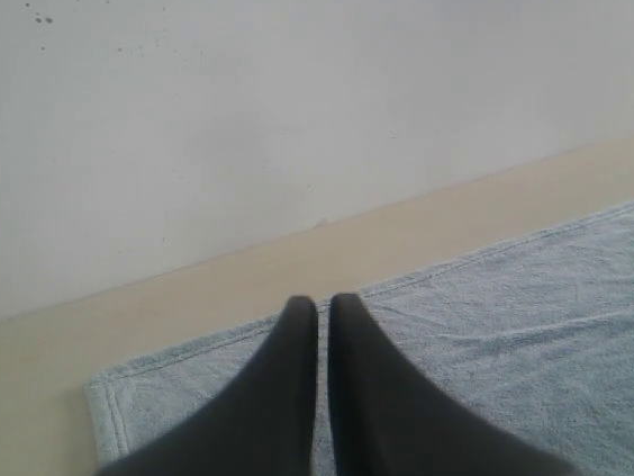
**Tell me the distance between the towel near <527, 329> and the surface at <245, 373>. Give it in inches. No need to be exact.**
20 in.

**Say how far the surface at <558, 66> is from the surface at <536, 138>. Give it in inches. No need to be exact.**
4 in.

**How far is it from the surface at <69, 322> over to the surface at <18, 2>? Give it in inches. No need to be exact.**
13 in.

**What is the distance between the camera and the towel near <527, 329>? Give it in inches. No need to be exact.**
21 in.

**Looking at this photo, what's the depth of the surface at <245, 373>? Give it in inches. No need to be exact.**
3 in.

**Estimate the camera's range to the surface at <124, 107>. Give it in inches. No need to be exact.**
24 in.

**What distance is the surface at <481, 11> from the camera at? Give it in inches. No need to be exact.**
28 in.

